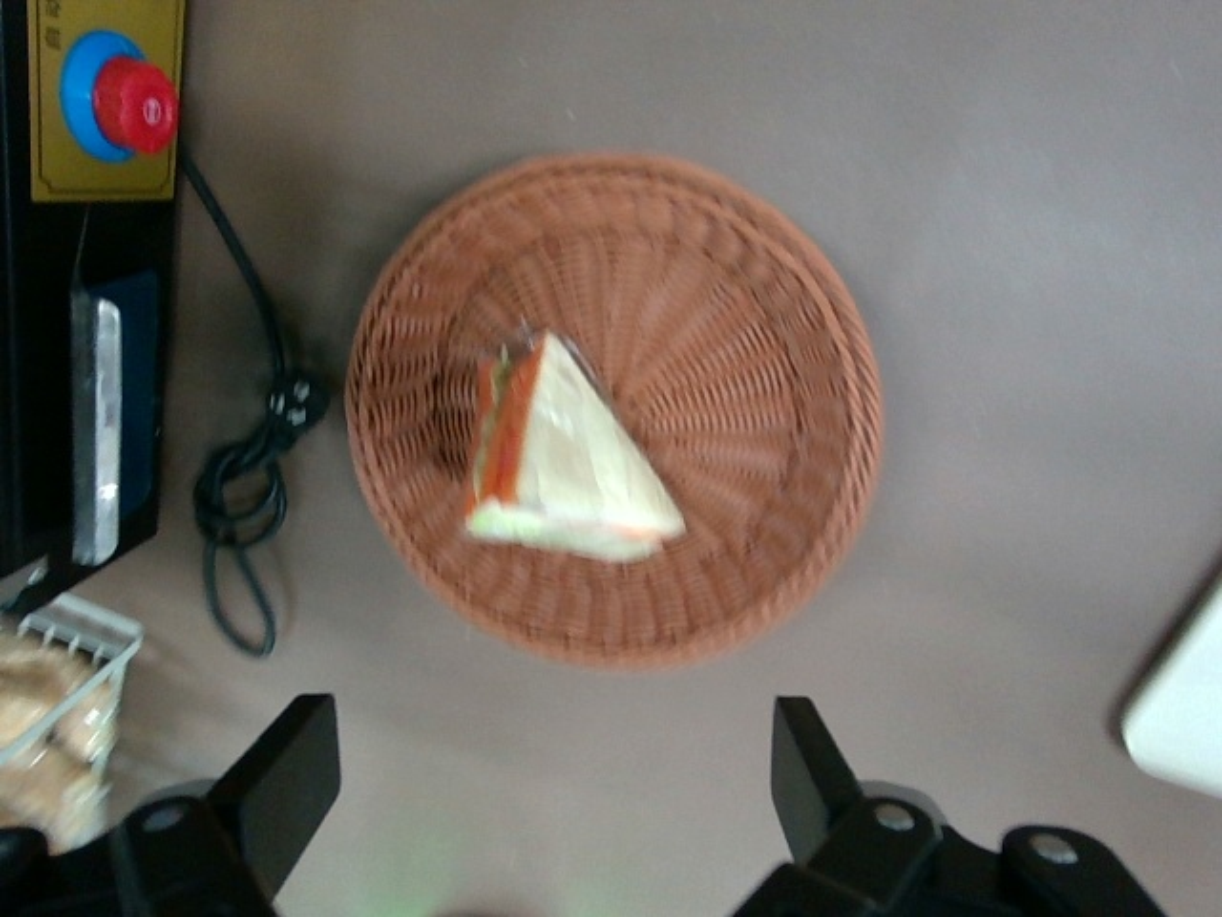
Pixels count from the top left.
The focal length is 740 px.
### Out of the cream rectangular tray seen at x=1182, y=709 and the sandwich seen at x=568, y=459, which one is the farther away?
the cream rectangular tray

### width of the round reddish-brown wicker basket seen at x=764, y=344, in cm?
28.9 centimetres

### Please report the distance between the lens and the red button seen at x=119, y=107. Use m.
0.324 metres

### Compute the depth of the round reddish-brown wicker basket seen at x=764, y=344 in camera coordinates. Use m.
0.417 metres

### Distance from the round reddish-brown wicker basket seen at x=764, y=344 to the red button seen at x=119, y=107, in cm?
32.8 centimetres

